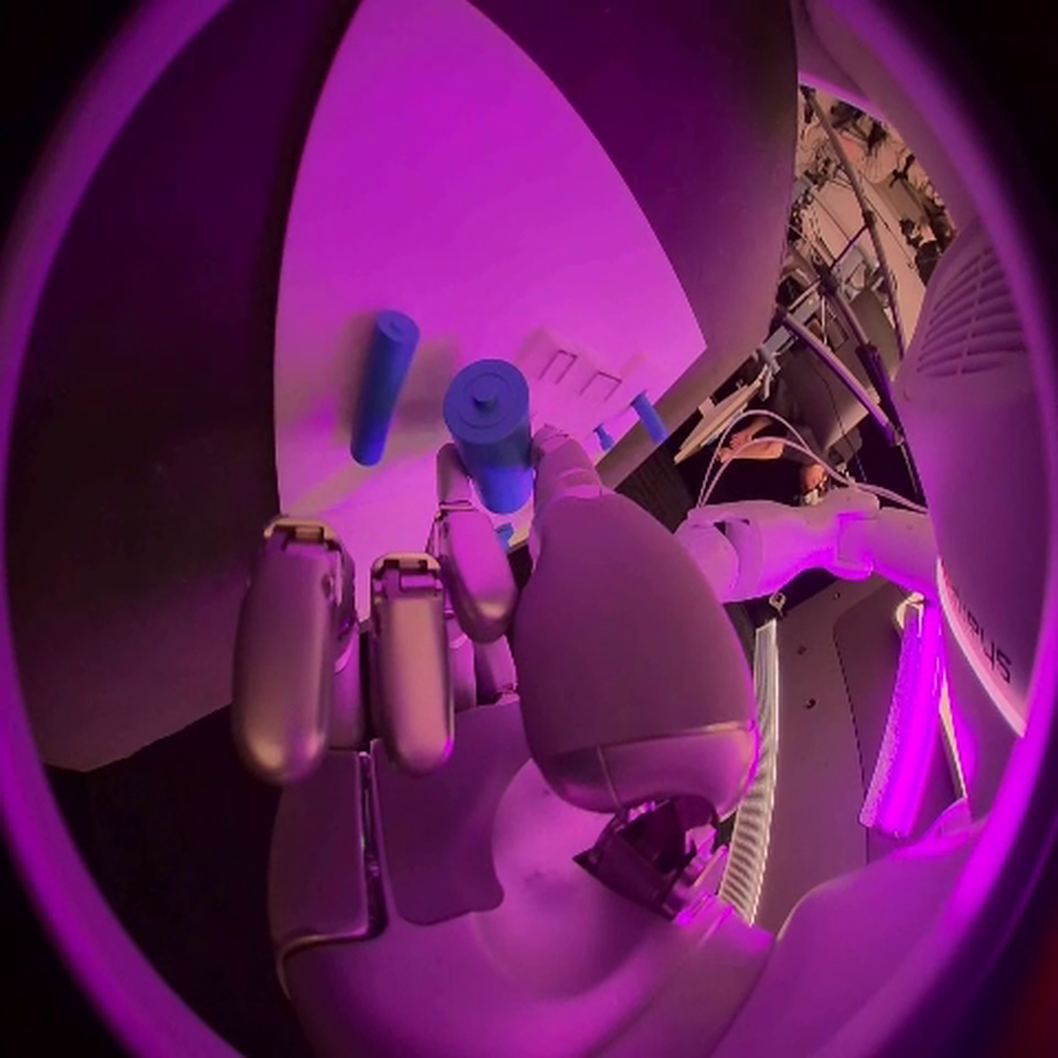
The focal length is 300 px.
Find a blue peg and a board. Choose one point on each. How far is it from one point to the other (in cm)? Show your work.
Blue peg: at (382, 386), depth: about 8.5 cm
Board: at (508, 199), depth: about 7.2 cm
Gap in the image plane: about 6.2 cm
Depth gap = 8.5 - 7.2 = 1.3 cm
Distance = sqrt(gap in the image plane^2 + depth gap^2) = sqrt(6.2^2 + 1.3^2) = 6.3 cm
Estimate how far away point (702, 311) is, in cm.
21.9
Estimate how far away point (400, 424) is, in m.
0.13
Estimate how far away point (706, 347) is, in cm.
30.4
